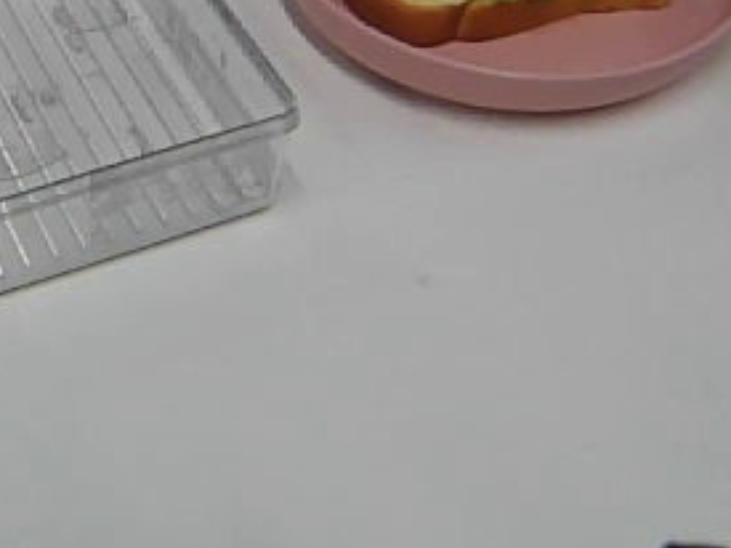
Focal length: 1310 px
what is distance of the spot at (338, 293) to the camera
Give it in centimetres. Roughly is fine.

~48 centimetres

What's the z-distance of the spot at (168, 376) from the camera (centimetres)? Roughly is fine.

~44 centimetres

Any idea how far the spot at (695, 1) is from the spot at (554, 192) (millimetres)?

~132 millimetres

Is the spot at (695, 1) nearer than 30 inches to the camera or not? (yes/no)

yes

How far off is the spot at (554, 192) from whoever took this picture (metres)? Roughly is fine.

~0.52 metres

